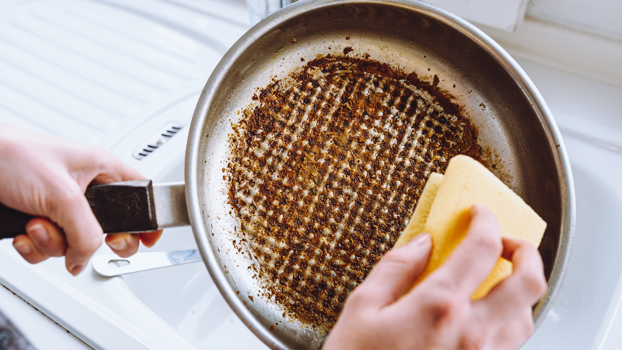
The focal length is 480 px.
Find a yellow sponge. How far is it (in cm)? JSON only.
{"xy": [457, 216], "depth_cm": 28.8}
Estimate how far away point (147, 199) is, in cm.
33.6
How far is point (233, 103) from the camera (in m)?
0.431
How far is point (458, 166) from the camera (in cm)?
30.3
